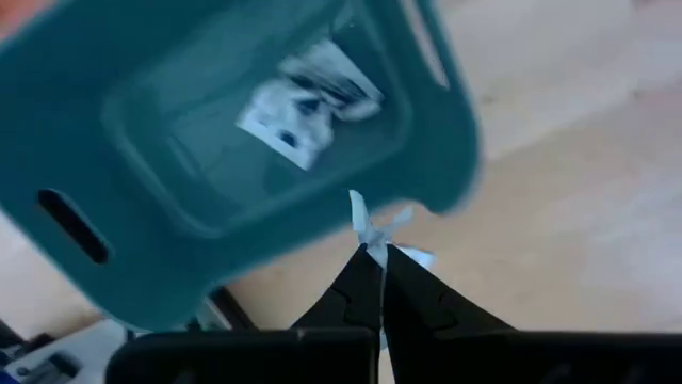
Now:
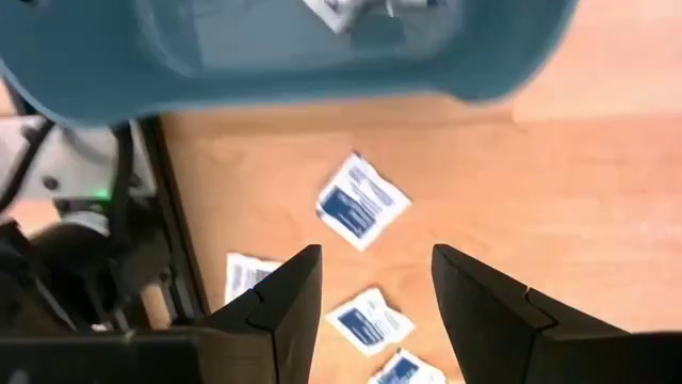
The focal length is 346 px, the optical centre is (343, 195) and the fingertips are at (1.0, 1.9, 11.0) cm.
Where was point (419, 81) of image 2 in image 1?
[392, 189]
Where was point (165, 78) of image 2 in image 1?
[205, 248]
